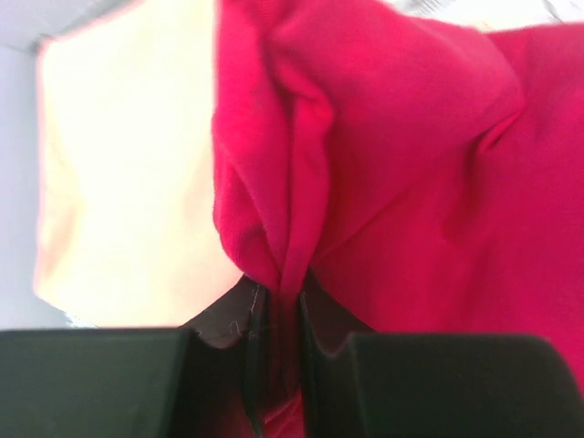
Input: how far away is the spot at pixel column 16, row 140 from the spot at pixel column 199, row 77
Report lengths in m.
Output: roughly 0.280 m
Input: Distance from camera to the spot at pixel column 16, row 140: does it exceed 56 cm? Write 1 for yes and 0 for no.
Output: 0
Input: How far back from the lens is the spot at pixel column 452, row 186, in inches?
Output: Somewhere near 5.5 in.
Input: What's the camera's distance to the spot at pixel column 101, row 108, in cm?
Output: 27.9 cm from the camera.
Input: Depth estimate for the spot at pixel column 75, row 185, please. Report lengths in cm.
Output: It's roughly 29.8 cm from the lens.
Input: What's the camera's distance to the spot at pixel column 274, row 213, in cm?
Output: 10.9 cm or so.
